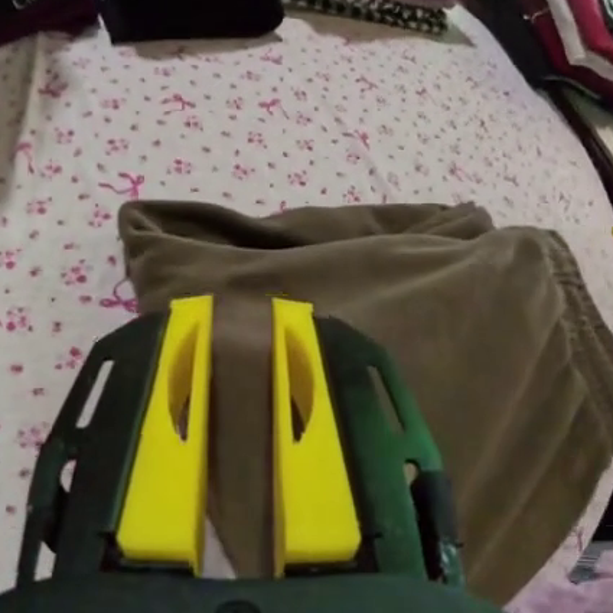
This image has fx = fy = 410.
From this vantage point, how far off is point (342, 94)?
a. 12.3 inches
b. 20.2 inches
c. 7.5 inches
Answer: b. 20.2 inches
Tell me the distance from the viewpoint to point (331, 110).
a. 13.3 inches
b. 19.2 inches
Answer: b. 19.2 inches
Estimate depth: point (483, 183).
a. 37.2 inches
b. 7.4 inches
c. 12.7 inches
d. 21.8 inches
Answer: d. 21.8 inches
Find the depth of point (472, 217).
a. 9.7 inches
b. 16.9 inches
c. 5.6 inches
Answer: b. 16.9 inches
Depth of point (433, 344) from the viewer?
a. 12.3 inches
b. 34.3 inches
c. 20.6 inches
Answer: a. 12.3 inches
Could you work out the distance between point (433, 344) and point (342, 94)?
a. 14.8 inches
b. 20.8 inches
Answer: a. 14.8 inches
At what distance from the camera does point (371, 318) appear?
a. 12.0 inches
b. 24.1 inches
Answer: a. 12.0 inches
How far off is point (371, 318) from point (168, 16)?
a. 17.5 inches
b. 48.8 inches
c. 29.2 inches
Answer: a. 17.5 inches
